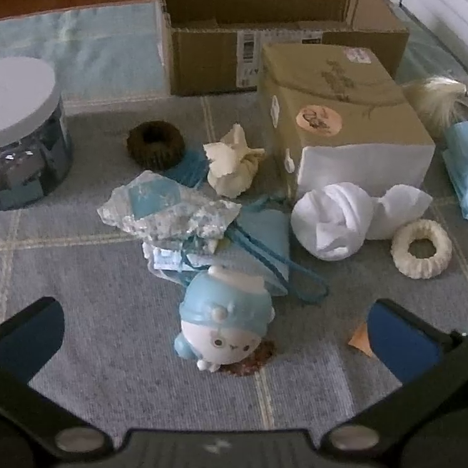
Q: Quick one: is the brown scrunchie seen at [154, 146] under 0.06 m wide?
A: Yes.
